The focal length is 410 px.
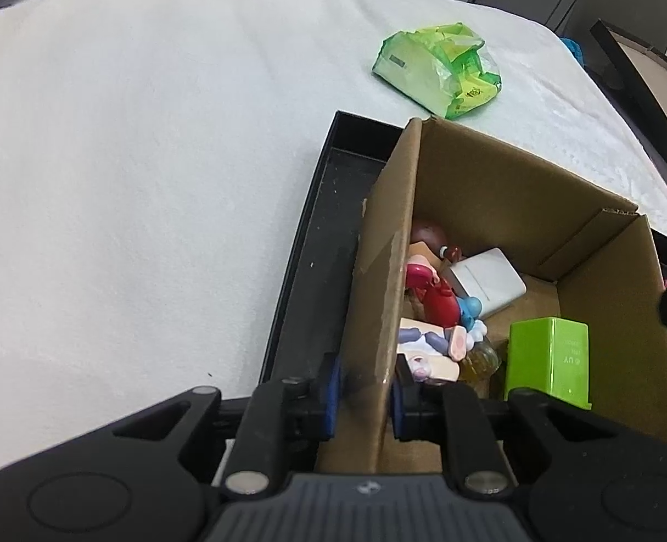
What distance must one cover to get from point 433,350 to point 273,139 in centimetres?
19.1

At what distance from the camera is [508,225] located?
219 millimetres

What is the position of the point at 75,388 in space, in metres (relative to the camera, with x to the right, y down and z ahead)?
(-0.135, 0.061, 0.175)

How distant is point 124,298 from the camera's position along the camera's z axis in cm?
20.5

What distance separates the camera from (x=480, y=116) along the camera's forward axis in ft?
1.19

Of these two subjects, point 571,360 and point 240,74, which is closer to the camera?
point 571,360

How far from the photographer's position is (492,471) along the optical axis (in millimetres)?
60

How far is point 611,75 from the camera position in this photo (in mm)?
592

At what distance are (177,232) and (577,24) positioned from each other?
0.80 meters

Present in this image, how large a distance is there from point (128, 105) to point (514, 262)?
1.006ft

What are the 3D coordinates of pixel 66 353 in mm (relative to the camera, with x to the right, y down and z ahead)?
(-144, 44, 182)

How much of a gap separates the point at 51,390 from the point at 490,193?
0.841 feet

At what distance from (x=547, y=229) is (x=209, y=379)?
204 mm

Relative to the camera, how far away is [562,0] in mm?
892

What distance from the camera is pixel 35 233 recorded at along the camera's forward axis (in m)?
0.21

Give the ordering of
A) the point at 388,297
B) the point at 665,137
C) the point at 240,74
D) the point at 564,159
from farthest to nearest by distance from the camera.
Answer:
the point at 665,137 → the point at 564,159 → the point at 240,74 → the point at 388,297

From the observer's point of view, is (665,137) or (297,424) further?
(665,137)

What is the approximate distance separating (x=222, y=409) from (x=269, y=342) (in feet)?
0.29

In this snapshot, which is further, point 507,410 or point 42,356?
point 42,356

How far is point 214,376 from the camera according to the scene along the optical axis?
196 mm

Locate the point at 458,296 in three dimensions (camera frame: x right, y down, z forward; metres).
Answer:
(0.068, 0.014, 0.217)

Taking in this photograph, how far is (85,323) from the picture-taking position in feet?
0.63

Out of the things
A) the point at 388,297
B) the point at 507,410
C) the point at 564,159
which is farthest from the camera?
the point at 564,159
